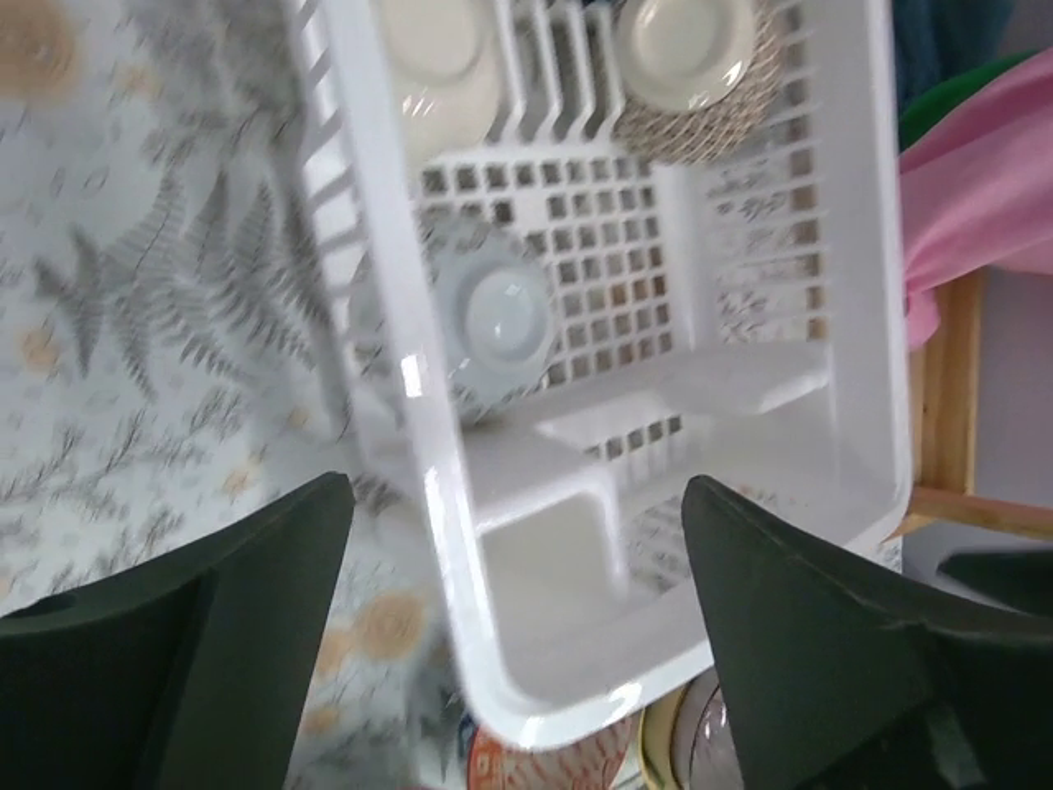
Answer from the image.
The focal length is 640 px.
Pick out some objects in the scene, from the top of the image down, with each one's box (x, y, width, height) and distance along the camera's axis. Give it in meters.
white plastic dish rack: [288, 0, 622, 749]; 0.455 m
white cup: [378, 0, 125, 173]; 0.272 m
woven beige bowl: [614, 3, 168, 160]; 0.359 m
pink cloth: [900, 49, 153, 300]; 0.434 m
green cloth: [898, 53, 137, 98]; 0.475 m
wooden chair: [890, 270, 163, 270]; 0.682 m

